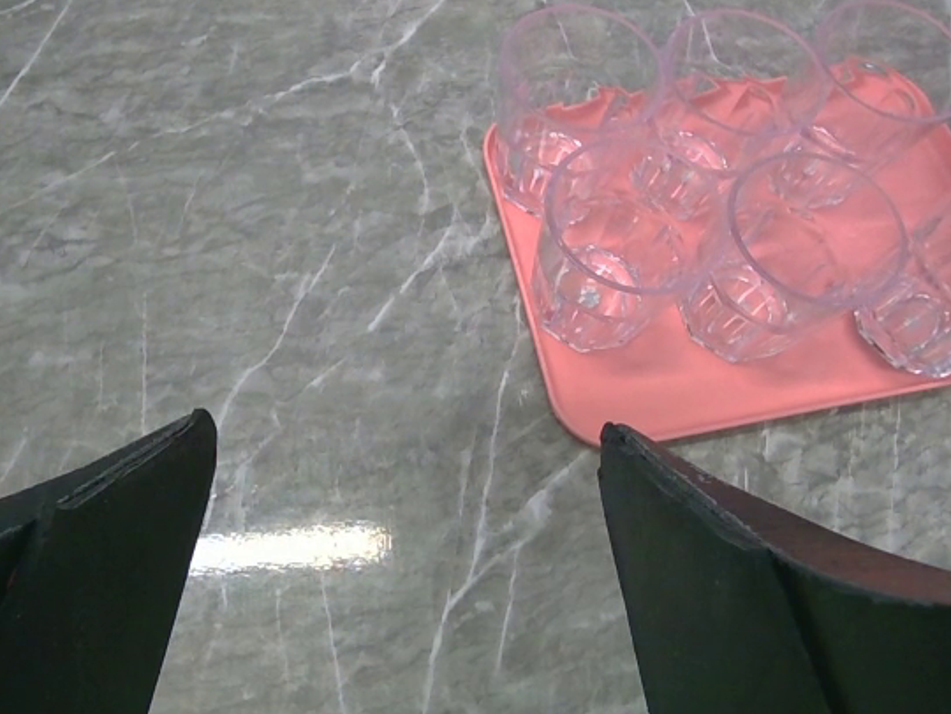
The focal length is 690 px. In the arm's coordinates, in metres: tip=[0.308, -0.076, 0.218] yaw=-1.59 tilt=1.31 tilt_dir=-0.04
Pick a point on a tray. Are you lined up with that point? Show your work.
Tray: at (659, 385)
Where the gripper would land, going straight down: (392, 565)
Gap right in the image ≈ 0.143 m
Gap up in the image ≈ 0.096 m
Image right, in the arm's axes = (cos(yaw), sin(yaw)) = (cos(-1.59), sin(-1.59)) = (-0.019, -1.000)
Image up, in the arm's axes = (-sin(yaw), cos(yaw)) = (1.000, -0.019)
Move = gap right × image right + gap up × image up = 0.143 × (-0.019, -1.000) + 0.096 × (1.000, -0.019) = (0.093, -0.145) m
Target = tip + move = (0.308, -0.076) + (0.093, -0.145) = (0.401, -0.221) m
Distance to move = √(0.093² + (-0.145)²) = 0.172 m
Lined up (within 0.02 m)? 0.172 ≥ 0.02, so no
